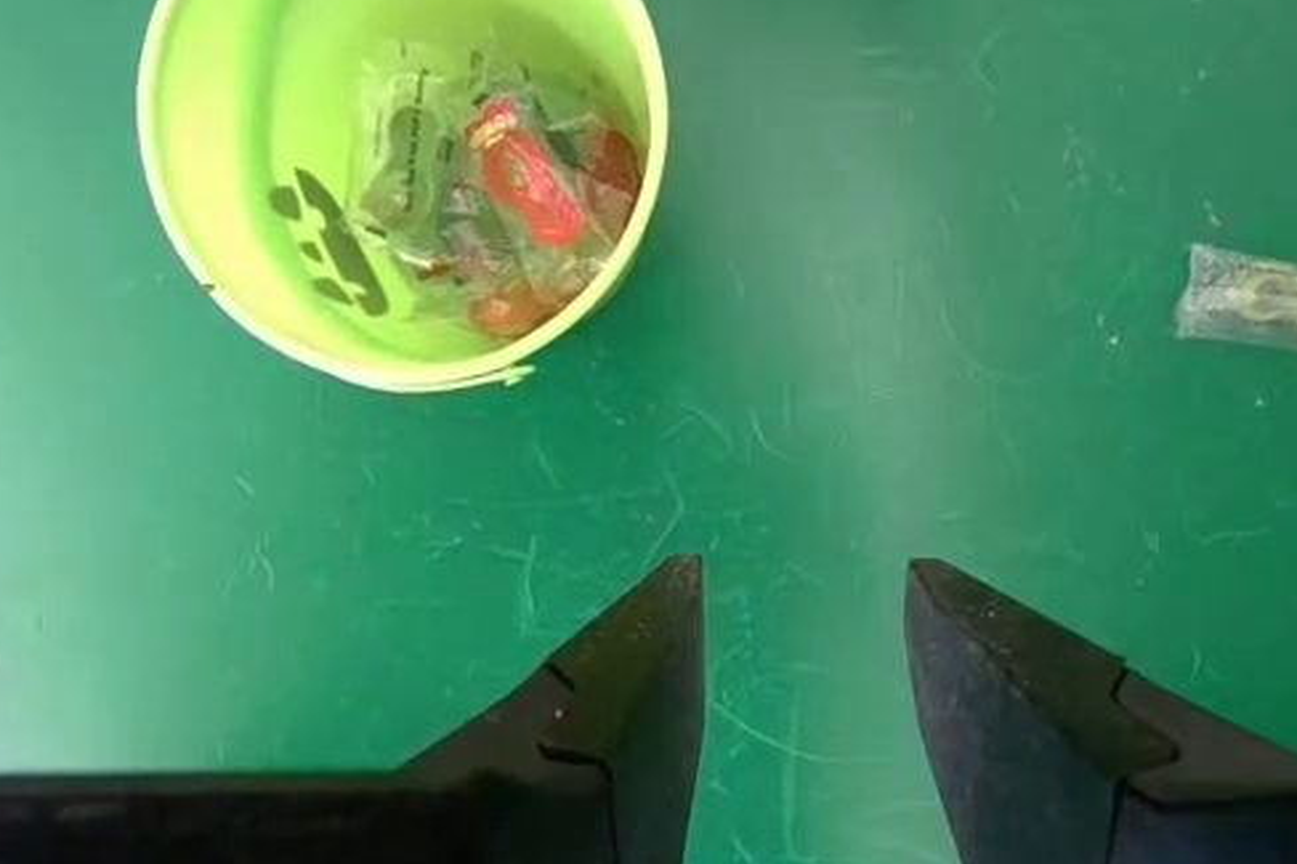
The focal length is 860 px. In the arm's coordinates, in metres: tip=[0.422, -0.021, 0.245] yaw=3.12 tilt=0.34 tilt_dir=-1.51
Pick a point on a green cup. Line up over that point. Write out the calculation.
Green cup: at (272, 25)
Going straight down, the gripper lands at: (774, 487)
Offset right in the picture ≈ -0.157 m
Offset up in the picture ≈ 0.149 m
Picture right, in the arm's axes = (cos(yaw), sin(yaw)) = (cos(3.12), sin(3.12)) = (-1.000, 0.022)
Picture up, in the arm's axes = (-sin(yaw), cos(yaw)) = (-0.022, -1.000)
Move = offset right · picture right + offset up · picture up = -0.157 · (-1.000, 0.022) + 0.149 · (-0.022, -1.000) = (0.154, -0.152) m
Goal = tip + move = (0.422, -0.021) + (0.154, -0.152) = (0.576, -0.173) m
Distance to move = √(0.154² + (-0.152)²) = 0.216 m
Lined up before moving (within 0.02 m)? 0.216 ≥ 0.02, so no
